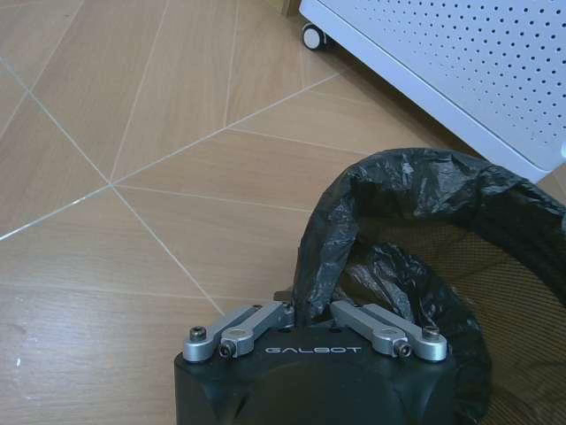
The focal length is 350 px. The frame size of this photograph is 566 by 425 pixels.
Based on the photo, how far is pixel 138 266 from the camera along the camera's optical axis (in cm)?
41.3

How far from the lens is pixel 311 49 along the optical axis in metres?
0.745

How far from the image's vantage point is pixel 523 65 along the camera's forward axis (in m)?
0.505

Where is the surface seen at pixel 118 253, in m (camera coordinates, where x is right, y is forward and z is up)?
(-0.199, 0.415, -0.044)

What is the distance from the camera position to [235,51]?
678 mm

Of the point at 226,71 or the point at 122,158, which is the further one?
the point at 226,71

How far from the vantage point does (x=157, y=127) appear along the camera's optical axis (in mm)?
530

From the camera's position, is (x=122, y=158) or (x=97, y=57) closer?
(x=122, y=158)

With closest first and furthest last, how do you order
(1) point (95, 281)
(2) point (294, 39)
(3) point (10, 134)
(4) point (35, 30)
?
(1) point (95, 281)
(3) point (10, 134)
(4) point (35, 30)
(2) point (294, 39)

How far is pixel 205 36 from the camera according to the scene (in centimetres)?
67.9

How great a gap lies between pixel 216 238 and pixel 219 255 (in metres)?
0.025

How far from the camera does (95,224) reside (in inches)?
16.77

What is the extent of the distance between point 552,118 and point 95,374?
68.4cm

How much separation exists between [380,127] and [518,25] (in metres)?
0.254

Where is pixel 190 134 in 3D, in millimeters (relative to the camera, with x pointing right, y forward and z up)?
(-146, 540, 129)

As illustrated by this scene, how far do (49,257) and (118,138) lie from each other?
195 mm

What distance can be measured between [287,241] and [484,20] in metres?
0.435

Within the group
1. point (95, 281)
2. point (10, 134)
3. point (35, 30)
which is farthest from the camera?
point (35, 30)

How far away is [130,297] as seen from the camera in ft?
1.285

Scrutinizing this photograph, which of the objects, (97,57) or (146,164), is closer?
(146,164)

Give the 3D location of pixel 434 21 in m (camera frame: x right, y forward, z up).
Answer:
(0.241, 0.553, 0.314)

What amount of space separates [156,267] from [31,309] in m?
0.130

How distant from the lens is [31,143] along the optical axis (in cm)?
46.1
